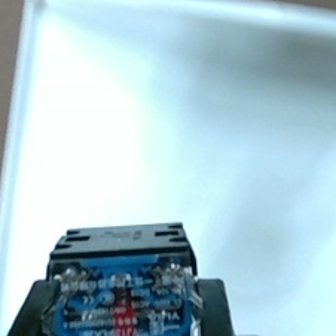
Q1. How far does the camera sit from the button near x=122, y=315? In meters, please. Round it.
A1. Looks like 0.14m.

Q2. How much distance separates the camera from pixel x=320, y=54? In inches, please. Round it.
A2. About 11in from the camera.

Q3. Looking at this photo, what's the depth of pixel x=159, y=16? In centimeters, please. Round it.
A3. 28cm or so.

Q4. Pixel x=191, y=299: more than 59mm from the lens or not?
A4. Yes

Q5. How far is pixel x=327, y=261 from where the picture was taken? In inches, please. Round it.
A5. Close to 12in.

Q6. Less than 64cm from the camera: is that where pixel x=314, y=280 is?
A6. Yes

